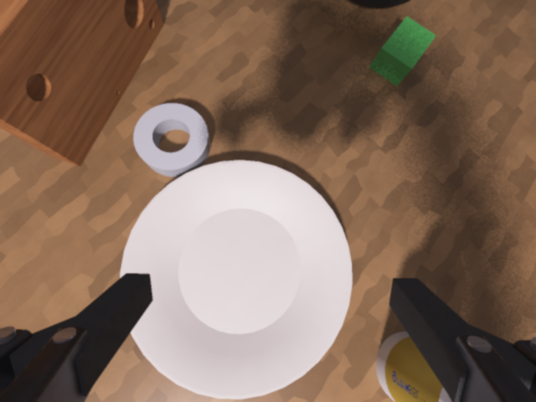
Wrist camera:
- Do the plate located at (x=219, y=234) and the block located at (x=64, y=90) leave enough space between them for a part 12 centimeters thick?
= No
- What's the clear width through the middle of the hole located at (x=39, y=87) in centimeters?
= 2
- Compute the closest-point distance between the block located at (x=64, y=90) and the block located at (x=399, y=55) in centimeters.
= 22
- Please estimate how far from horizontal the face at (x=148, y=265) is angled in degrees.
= 23
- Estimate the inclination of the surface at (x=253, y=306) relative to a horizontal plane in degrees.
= 0
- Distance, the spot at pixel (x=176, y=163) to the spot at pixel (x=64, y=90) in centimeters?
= 9
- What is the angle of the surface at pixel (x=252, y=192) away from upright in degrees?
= 67
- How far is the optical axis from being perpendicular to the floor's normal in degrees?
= 76
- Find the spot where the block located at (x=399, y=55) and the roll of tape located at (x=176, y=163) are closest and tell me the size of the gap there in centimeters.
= 19
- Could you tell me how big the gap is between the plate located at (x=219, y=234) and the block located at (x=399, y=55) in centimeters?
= 16
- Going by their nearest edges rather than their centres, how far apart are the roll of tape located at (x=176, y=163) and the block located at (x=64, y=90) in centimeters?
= 4
